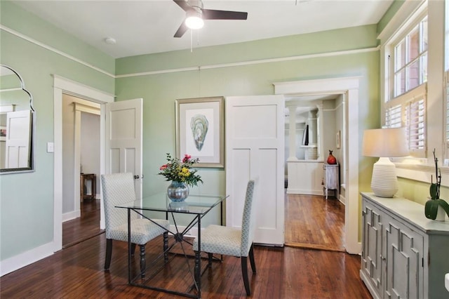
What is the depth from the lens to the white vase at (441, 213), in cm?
136.4
